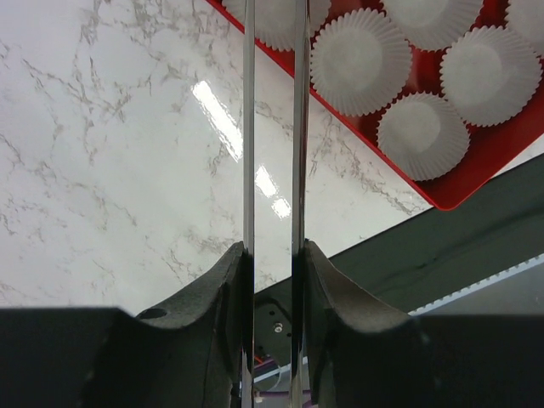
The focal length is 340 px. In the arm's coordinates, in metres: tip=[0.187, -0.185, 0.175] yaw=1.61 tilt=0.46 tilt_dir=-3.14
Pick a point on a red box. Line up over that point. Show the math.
Red box: pixel (495, 144)
Spot straight below the gripper: (271, 150)
Gap right in the image ≈ 0.180 m
Gap up in the image ≈ 0.013 m
Image right, in the arm's axes = (cos(yaw), sin(yaw)) = (cos(1.61), sin(1.61)) = (-0.039, 0.999)
Image up, in the arm's axes = (-sin(yaw), cos(yaw)) = (-0.999, -0.039)
Move = gap right * image right + gap up * image up = 0.180 * (-0.039, 0.999) + 0.013 * (-0.999, -0.039) = (-0.020, 0.179) m
New position = tip + move = (0.187, -0.185) + (-0.020, 0.179) = (0.167, -0.006) m
Length of the move = sqrt((-0.020)^2 + 0.179^2) = 0.180 m
Lined up to begin with (within 0.02 m)? 0.180 >= 0.02, so no
